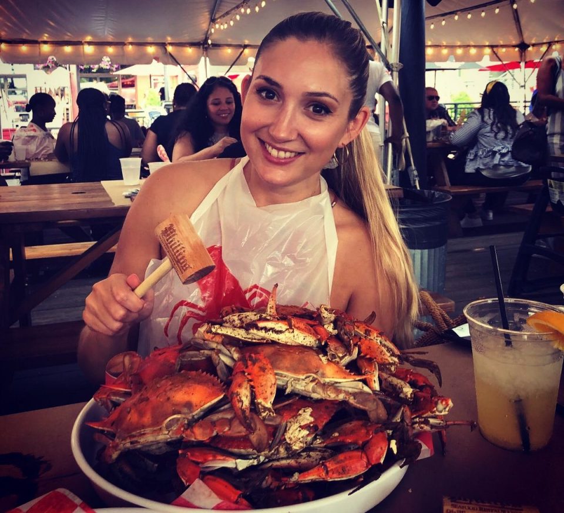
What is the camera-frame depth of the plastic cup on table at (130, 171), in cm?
362.9
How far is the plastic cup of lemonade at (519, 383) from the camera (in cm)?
87.1
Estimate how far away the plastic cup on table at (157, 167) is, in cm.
341.8
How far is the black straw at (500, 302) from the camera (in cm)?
93.1
